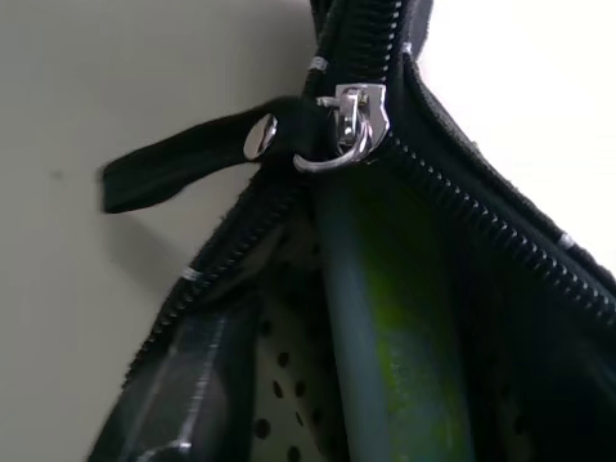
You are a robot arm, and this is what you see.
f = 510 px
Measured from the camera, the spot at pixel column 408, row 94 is 7.8 centimetres away.
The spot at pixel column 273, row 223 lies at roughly 8.0 centimetres from the camera.
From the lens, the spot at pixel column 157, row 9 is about 14.3 centimetres away.
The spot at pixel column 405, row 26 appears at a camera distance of 8.0 centimetres.
